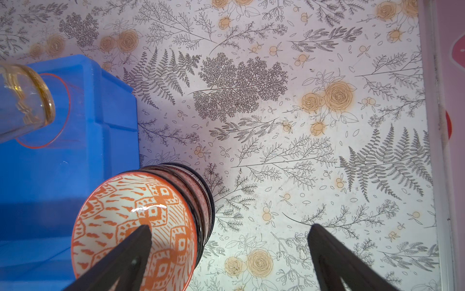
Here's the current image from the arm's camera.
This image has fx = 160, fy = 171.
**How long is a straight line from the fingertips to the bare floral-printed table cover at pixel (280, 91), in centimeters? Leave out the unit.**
22.3

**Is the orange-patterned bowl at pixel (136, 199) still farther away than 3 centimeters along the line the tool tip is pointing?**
Yes.

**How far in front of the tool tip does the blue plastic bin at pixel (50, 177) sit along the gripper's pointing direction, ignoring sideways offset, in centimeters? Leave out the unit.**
17.2

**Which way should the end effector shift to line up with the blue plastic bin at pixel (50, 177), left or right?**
left

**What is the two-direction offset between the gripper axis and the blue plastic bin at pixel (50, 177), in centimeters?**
left by 31.2, down by 9.4

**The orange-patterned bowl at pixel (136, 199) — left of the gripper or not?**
Yes.

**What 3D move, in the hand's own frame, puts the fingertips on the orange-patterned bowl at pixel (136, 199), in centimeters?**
left by 10.6, down by 5.3, forward by 8.0

